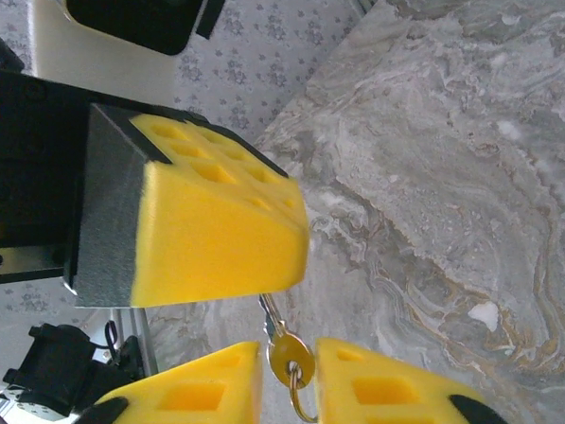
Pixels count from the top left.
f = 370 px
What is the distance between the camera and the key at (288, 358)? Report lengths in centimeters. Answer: I'd estimate 9.6 cm.
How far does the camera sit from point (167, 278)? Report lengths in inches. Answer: Its depth is about 3.2 in.
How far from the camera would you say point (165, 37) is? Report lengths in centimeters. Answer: Depth: 12.8 cm.
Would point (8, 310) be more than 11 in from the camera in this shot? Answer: yes
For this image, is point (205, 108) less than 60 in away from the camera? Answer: yes
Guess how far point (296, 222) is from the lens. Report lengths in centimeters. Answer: I'd estimate 8.5 cm.
